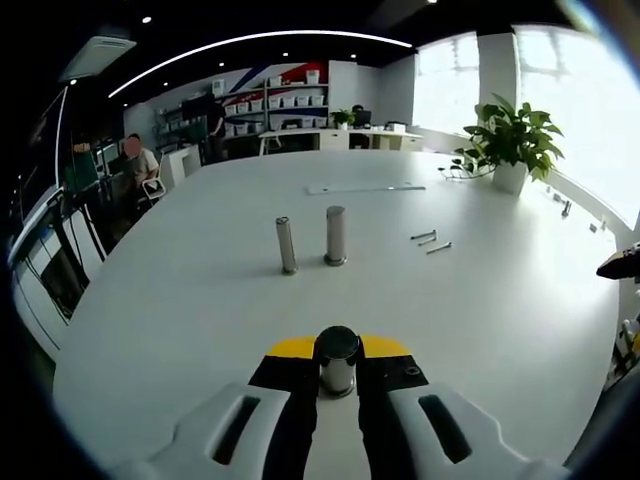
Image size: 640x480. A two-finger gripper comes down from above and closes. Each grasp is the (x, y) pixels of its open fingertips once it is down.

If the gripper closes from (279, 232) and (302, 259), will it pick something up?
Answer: Yes

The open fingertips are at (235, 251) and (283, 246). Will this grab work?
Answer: No

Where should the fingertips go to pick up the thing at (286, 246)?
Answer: [[274, 251], [296, 240]]

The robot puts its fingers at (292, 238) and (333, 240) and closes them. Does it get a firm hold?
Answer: No

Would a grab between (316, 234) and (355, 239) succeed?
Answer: Yes

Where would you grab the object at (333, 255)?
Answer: [[311, 245], [358, 226]]

